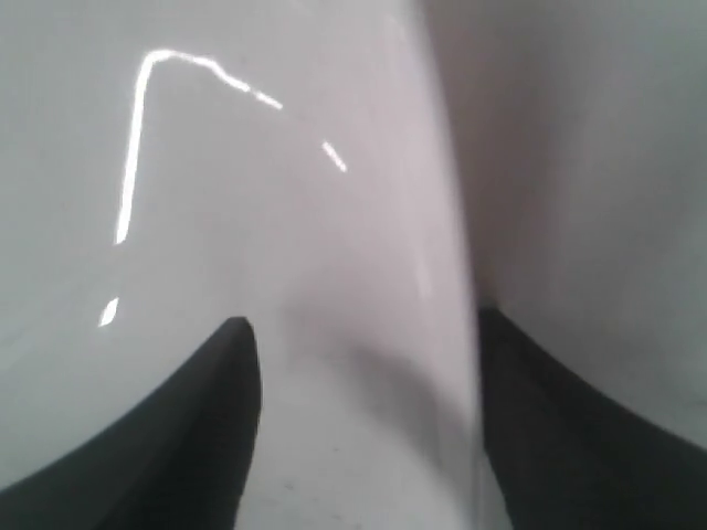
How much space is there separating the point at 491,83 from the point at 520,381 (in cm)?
5.7

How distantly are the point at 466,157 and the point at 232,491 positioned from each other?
0.083 meters

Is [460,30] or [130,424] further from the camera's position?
[460,30]

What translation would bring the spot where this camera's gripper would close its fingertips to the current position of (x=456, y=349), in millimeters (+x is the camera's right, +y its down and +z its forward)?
(25, -7, 7)

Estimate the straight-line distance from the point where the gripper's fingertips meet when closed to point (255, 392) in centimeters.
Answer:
2.2

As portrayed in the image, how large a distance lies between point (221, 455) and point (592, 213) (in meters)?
0.085

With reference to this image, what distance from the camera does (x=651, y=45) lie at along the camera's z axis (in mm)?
97

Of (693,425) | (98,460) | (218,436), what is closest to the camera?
(98,460)

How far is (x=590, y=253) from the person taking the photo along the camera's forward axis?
0.113 m

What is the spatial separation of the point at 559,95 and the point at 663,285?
4.4cm

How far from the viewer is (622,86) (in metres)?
0.100

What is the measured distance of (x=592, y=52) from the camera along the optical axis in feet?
0.328

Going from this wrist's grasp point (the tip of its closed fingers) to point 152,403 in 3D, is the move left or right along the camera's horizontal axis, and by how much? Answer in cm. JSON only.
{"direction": "left", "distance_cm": 3.2}

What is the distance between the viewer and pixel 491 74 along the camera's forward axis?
107 mm

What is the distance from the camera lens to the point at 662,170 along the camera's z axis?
4.09 inches

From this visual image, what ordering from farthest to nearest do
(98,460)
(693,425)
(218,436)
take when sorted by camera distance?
(693,425)
(218,436)
(98,460)

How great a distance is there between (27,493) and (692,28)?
0.121 metres

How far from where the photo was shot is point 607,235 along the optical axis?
111 millimetres

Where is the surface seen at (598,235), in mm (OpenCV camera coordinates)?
(50, -1, 111)

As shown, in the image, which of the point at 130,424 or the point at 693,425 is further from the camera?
the point at 693,425

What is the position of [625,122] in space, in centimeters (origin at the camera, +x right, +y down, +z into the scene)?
(5.1, -2.2, 10.2)

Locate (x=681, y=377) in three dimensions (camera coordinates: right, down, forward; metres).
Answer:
(0.068, 0.028, 0.114)

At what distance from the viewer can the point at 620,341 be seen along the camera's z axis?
11.6 centimetres

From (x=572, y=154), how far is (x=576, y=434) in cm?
5.5

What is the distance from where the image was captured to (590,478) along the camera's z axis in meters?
0.071

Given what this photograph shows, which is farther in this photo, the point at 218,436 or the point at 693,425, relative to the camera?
the point at 693,425
